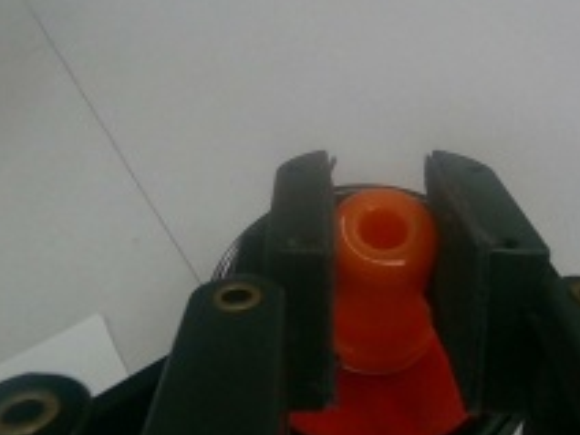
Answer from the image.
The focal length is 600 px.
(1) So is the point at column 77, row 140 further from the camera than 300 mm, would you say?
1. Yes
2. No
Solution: 2. No
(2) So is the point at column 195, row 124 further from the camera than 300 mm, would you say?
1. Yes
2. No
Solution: 2. No
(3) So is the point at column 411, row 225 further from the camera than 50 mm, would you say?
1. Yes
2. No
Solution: 1. Yes
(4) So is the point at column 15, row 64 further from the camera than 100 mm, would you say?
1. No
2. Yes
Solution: 2. Yes
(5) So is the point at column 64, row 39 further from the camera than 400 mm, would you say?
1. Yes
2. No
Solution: 2. No
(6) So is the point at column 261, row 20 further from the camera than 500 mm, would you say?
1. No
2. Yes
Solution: 1. No
